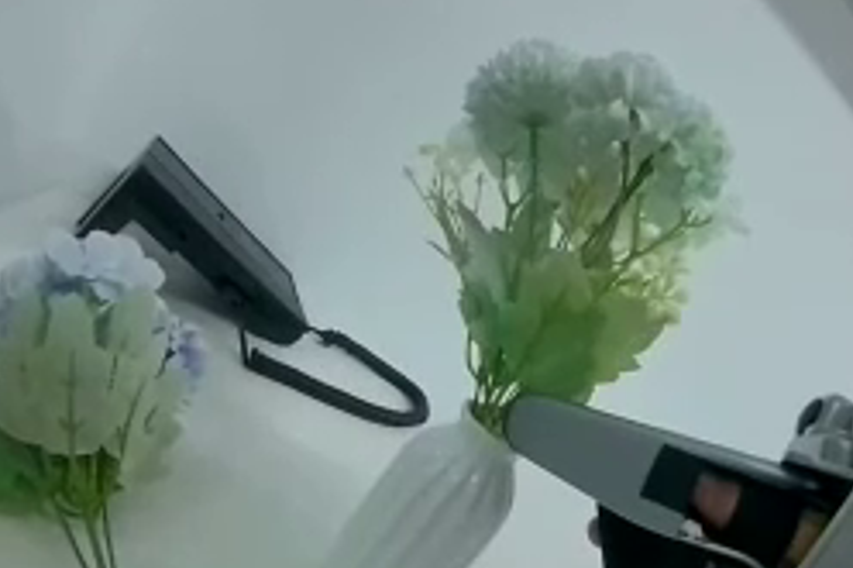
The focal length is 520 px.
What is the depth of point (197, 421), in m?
0.299
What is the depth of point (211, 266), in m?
0.381
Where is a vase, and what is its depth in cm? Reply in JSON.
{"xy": [441, 500], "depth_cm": 21.1}
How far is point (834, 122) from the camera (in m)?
0.558
